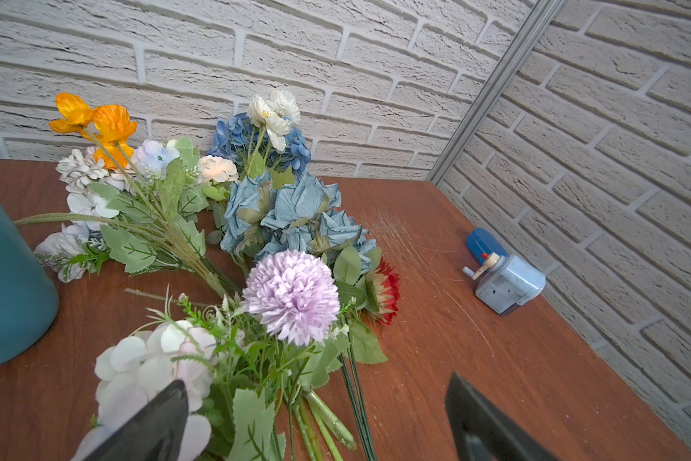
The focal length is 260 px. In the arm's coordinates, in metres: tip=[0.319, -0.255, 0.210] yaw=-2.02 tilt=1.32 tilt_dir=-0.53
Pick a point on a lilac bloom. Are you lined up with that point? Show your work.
Lilac bloom: at (292, 294)
Where the gripper would land, going straight down: (267, 456)
Error right in the image ≈ -0.008 m, ignoring height (the point only appears right of the landing spot because of the viewpoint)
Error up in the image ≈ 0.057 m
Image right, in the arm's axes = (cos(yaw), sin(yaw)) = (cos(-2.02), sin(-2.02)) = (-0.434, -0.901)
Image up, in the arm's axes = (-sin(yaw), cos(yaw)) = (0.901, -0.434)
Move = error right * image right + error up * image up = -0.008 * (-0.434, -0.901) + 0.057 * (0.901, -0.434) = (0.055, -0.018) m
Goal = tip + move = (0.319, -0.255) + (0.055, -0.018) = (0.374, -0.273) m
Length of the move = sqrt(0.055^2 + (-0.018)^2) = 0.058 m
Lined up (within 0.02 m)? 0.058 >= 0.02, so no
